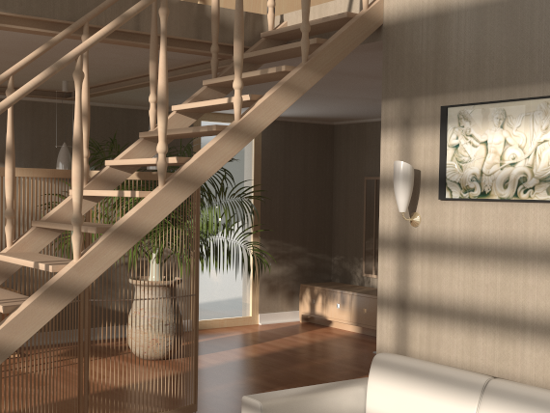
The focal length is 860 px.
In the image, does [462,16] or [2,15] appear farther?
[2,15]

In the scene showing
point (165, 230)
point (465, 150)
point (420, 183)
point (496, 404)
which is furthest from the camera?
point (165, 230)

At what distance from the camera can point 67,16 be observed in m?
4.90

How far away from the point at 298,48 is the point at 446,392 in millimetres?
2121

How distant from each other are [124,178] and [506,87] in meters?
2.20

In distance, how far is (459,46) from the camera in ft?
14.3

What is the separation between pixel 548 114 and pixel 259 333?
5.84 meters

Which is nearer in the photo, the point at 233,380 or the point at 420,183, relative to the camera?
the point at 420,183

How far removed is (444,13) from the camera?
446 centimetres

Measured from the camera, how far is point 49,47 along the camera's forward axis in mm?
4716

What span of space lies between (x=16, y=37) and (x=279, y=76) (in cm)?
181

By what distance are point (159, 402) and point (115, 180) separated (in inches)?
78.3

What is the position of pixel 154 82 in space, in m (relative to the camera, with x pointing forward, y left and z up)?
(5.08, 0.71, 0.73)

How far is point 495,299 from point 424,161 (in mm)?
858

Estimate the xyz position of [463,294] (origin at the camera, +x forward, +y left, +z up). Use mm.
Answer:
(4336, -964, -451)

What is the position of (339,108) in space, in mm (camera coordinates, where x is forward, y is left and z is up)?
(8755, -658, 1000)

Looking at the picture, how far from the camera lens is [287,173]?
397 inches

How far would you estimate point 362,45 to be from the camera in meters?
5.04

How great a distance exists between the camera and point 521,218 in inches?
159

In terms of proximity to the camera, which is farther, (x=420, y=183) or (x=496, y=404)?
(x=420, y=183)

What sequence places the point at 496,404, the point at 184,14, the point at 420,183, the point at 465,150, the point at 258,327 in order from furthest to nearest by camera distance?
the point at 258,327
the point at 184,14
the point at 420,183
the point at 465,150
the point at 496,404

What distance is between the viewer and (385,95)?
190 inches

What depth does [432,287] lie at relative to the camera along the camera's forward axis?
14.8ft
